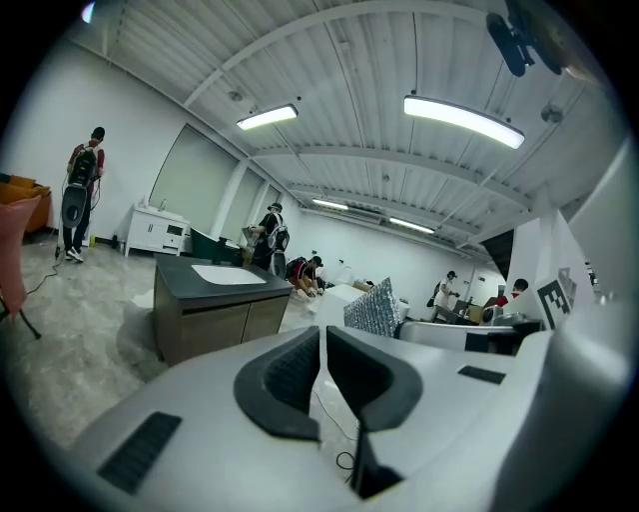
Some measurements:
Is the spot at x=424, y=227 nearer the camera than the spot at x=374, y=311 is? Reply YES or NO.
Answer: NO
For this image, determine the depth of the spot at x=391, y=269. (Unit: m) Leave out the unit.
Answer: 4.44
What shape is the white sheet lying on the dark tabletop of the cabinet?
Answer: It is flat and roughly rectangular.
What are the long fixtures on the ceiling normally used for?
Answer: They are used to light up the room.
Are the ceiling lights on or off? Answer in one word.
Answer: On
